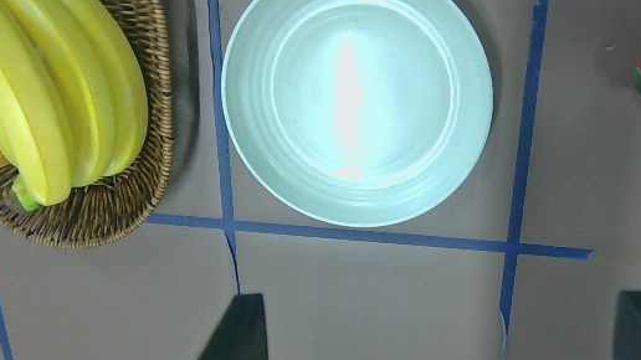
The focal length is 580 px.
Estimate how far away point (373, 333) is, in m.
0.514
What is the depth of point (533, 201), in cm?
45.4
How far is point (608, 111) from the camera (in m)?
0.424
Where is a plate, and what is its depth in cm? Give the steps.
Pixel: (358, 85)
Edges: (222, 92), (491, 92)
Apparent size = 491 - 222 = 269 px
Real size ~ 19.6 cm
Depth = focal length * real size / apparent size = 580 * 19.6 / 269 = 42.3 cm
